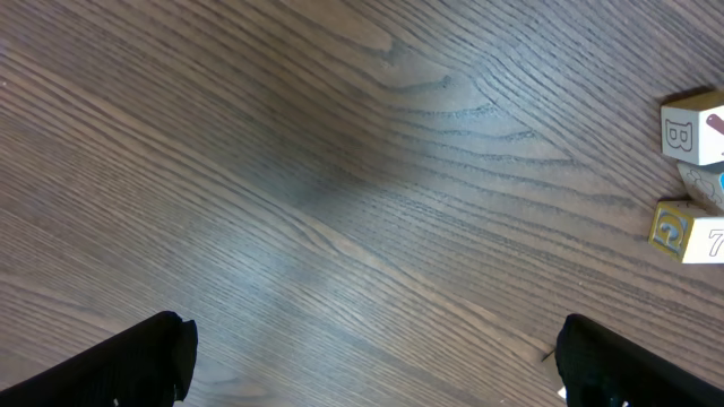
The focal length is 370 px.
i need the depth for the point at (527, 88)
~21.6cm.

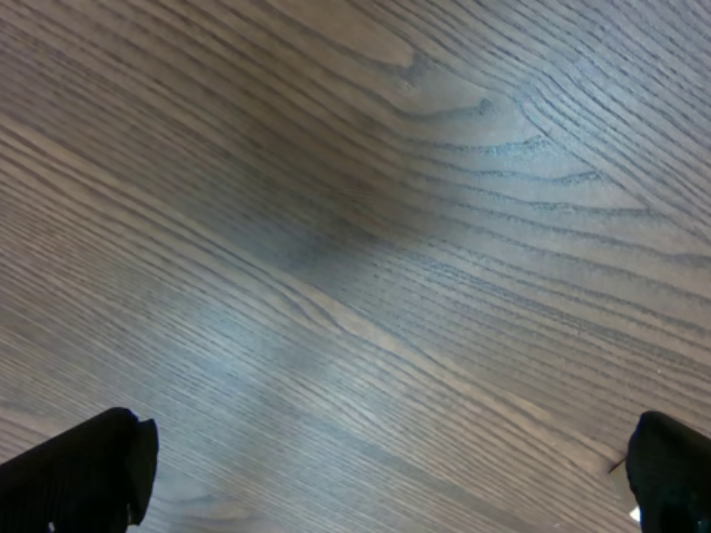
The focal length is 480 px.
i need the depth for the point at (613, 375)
~25.6cm.

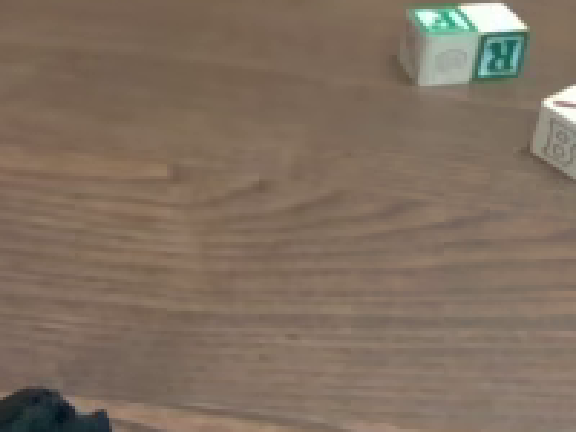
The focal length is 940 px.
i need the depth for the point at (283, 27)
~51.7cm.

